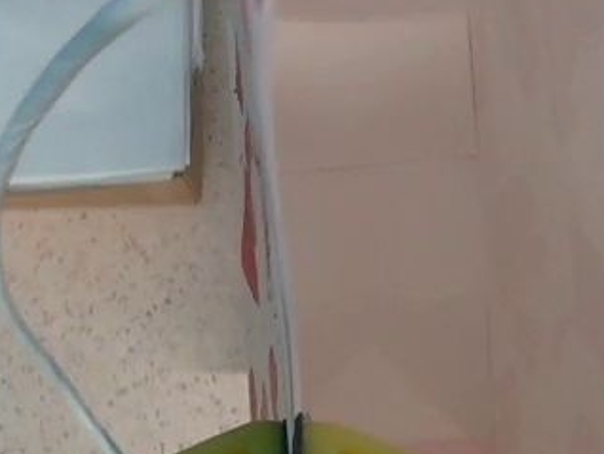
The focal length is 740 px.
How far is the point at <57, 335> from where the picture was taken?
41.0 cm

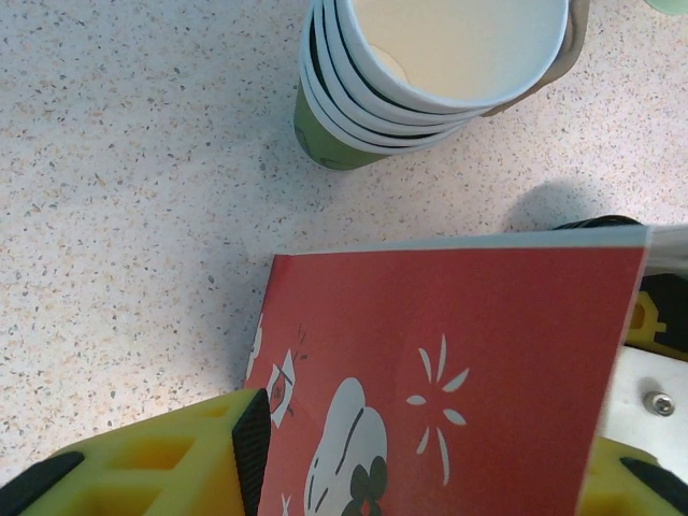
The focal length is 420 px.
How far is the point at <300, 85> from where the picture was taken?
22.1 cm

